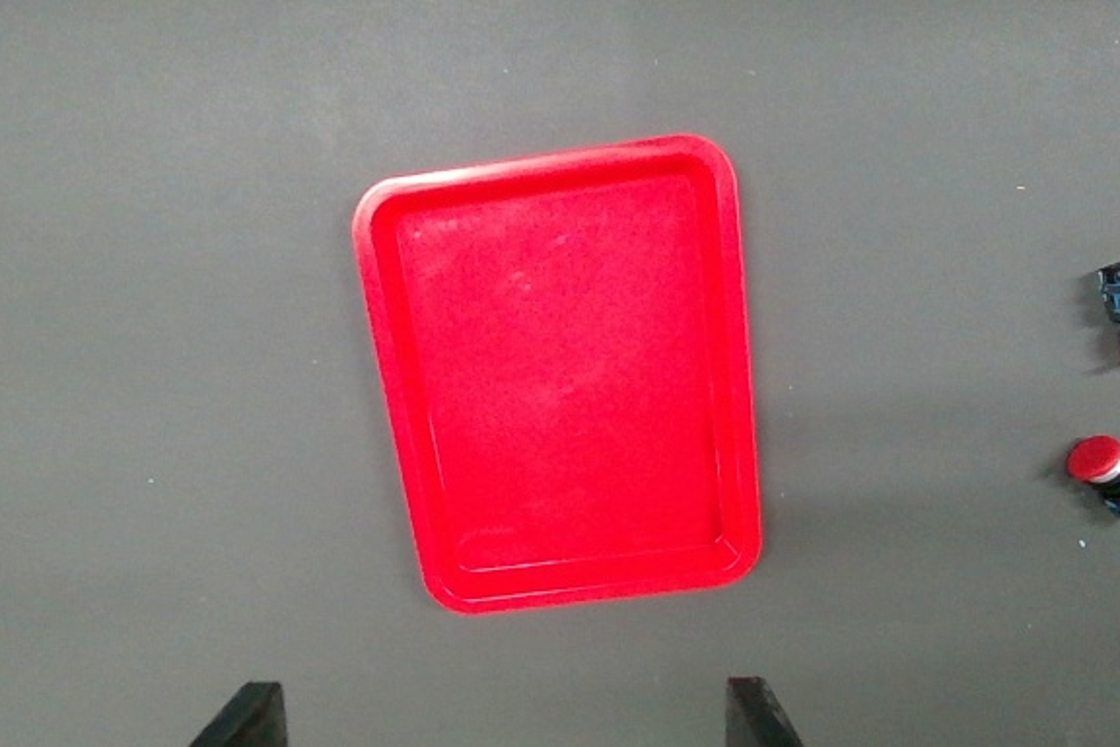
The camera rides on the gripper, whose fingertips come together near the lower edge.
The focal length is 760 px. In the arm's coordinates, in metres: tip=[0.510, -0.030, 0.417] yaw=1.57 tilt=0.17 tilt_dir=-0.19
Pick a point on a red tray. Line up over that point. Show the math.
Red tray: pixel (557, 294)
Where the gripper would land: (560, 387)
Offset right in the picture: about -0.001 m
Offset up in the picture: about 0.070 m
Picture right, in the arm's axes = (cos(yaw), sin(yaw)) = (cos(1.57), sin(1.57)) = (0.001, 1.000)
Picture up, in the arm's axes = (-sin(yaw), cos(yaw)) = (-1.000, 0.001)
Move = offset right * picture right + offset up * picture up = -0.001 * (0.001, 1.000) + 0.070 * (-1.000, 0.001) = (-0.070, -0.001) m
New position = tip + move = (0.510, -0.030) + (-0.070, -0.001) = (0.440, -0.031) m
Distance to move = sqrt((-0.070)^2 + (-0.001)^2) = 0.070 m
Already lined up (within 0.02 m)? 0.070 >= 0.02, so no
